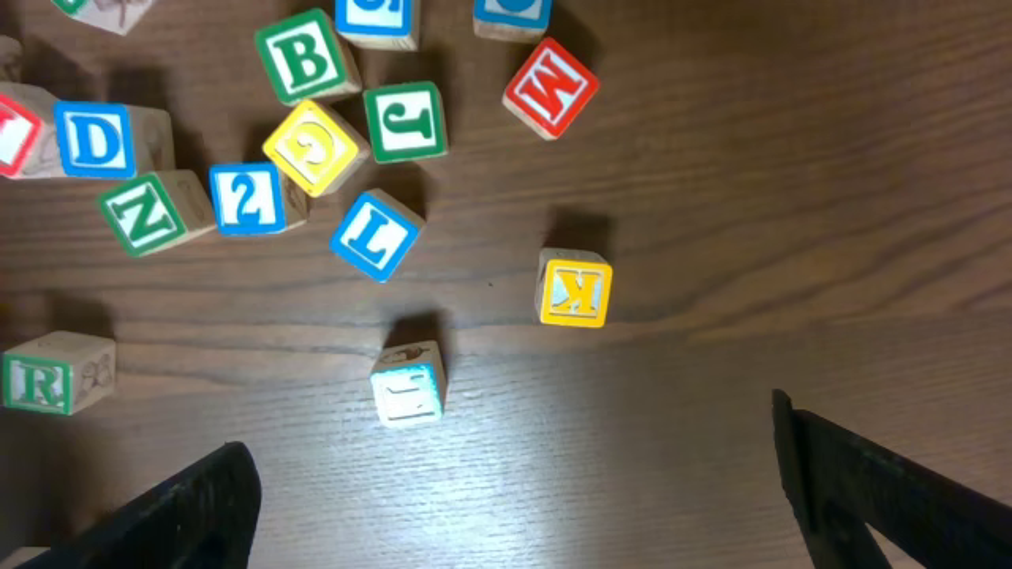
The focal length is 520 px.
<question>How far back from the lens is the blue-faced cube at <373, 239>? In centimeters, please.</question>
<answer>The blue-faced cube at <373, 239> sits about 22.6 cm away.</answer>
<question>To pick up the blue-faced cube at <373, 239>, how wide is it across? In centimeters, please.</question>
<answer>Roughly 3.0 cm.</answer>
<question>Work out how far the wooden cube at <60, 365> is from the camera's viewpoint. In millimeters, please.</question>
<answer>Roughly 235 mm from the viewpoint.</answer>
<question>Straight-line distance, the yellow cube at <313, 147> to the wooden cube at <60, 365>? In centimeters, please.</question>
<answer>About 15.8 cm apart.</answer>
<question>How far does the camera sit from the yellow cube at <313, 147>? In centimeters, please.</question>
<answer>Estimated at 21.6 cm.</answer>
